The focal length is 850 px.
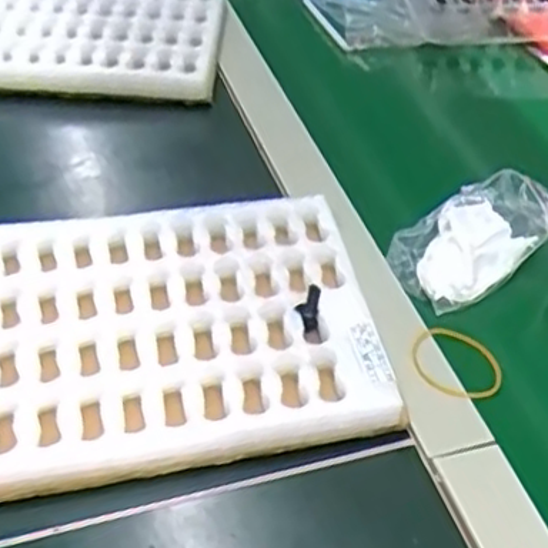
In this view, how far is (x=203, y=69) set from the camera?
2.282ft

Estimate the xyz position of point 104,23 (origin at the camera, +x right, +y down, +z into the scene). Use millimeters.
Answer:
(-134, -201, 743)

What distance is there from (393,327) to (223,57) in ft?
1.066

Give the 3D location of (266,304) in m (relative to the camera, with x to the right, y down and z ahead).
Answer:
(-0.004, 0.018, 0.489)

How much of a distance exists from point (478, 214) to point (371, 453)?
0.639 feet

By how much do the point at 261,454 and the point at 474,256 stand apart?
206mm

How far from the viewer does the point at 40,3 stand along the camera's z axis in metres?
0.750

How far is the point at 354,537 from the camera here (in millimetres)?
393

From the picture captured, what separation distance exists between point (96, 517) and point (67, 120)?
1.292 ft

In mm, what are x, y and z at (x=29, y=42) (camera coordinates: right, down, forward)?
(-187, -177, 714)

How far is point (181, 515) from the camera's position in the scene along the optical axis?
408 mm

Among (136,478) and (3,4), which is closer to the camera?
(136,478)

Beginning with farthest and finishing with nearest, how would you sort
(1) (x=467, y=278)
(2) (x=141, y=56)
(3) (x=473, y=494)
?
1. (2) (x=141, y=56)
2. (1) (x=467, y=278)
3. (3) (x=473, y=494)

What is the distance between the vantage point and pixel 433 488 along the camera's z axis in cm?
42.0

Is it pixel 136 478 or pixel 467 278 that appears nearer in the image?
pixel 136 478

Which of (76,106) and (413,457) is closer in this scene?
(413,457)

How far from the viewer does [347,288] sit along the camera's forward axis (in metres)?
0.501

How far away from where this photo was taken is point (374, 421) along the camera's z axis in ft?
1.426

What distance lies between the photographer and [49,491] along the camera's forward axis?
1.358ft

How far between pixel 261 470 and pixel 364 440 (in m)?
0.056

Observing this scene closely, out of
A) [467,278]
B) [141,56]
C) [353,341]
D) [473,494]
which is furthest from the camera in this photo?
[141,56]

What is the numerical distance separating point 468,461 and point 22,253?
284 millimetres

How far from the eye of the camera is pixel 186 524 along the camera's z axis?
404 mm
